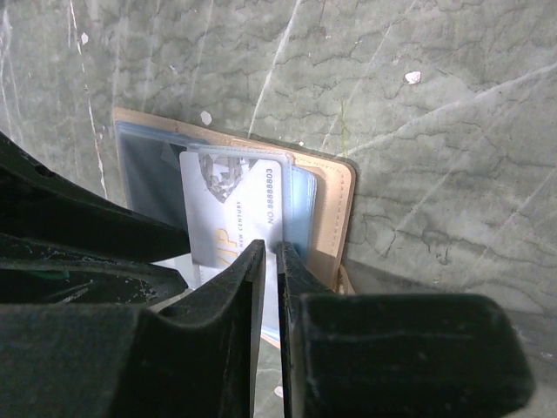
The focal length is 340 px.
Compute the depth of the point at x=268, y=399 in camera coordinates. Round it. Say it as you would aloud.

Twenty-one centimetres.

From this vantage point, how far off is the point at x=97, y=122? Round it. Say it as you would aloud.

Twenty-three centimetres.

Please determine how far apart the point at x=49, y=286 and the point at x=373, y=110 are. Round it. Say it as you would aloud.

Fifteen centimetres.

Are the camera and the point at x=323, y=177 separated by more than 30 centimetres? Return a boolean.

False

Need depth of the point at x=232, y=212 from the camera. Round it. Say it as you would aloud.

Sixteen centimetres.

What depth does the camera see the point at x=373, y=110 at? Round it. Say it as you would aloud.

Eleven centimetres.

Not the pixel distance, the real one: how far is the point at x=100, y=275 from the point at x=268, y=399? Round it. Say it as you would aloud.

Thirteen centimetres.

